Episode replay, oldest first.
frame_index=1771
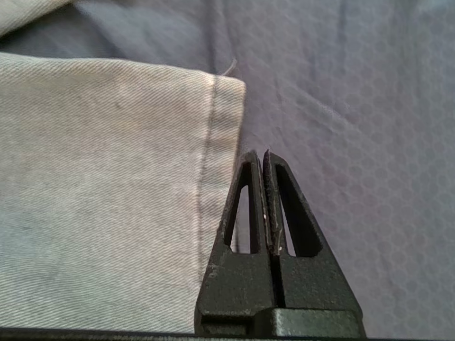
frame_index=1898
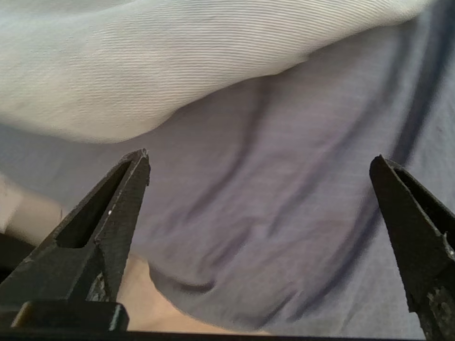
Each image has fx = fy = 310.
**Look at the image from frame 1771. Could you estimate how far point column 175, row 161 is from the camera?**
0.164 metres.

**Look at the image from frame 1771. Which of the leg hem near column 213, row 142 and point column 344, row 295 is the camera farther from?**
The leg hem near column 213, row 142.

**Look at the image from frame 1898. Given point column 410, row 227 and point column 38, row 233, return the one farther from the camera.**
Point column 38, row 233.

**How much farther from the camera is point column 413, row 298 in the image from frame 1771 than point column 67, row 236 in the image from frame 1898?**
0.073 metres.

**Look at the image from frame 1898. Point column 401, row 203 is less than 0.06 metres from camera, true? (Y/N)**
N.

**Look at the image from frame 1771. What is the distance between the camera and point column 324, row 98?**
0.163 metres.

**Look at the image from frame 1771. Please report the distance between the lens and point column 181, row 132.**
0.163 metres.

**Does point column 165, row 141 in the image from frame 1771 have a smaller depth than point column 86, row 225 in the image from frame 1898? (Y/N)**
N.

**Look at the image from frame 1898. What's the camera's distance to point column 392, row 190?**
0.104 metres.

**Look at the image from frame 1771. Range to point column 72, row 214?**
0.167 metres.

